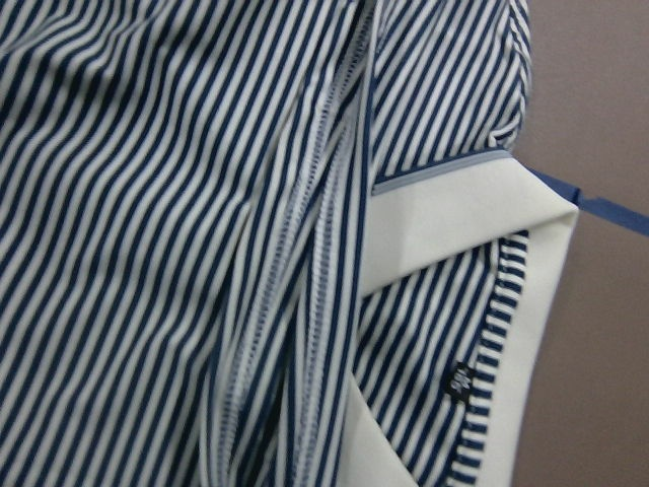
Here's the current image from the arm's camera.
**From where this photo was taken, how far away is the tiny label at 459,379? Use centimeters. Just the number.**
19.4

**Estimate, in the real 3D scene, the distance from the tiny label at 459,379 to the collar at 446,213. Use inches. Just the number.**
2.8

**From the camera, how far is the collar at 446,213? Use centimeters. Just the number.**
20.2

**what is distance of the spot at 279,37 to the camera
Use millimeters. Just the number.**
202

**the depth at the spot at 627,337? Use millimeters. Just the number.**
213

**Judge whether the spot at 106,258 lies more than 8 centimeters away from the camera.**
Yes.

